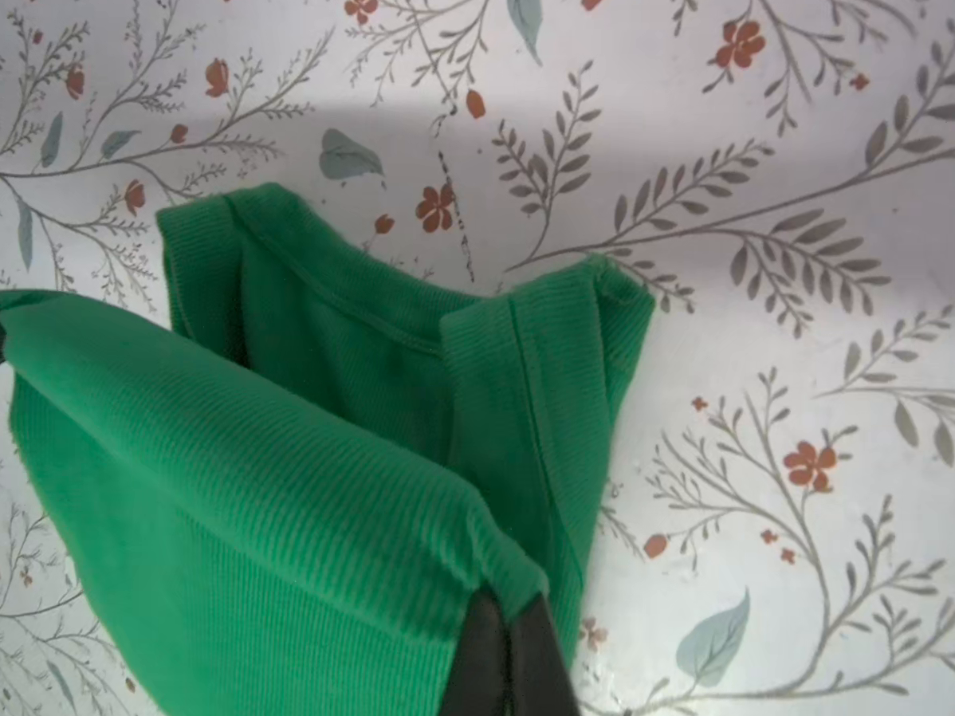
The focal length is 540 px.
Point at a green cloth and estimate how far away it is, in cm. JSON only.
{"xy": [310, 463], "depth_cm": 10.4}
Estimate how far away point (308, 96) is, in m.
0.220
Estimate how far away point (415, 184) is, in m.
0.201
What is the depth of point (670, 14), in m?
0.163
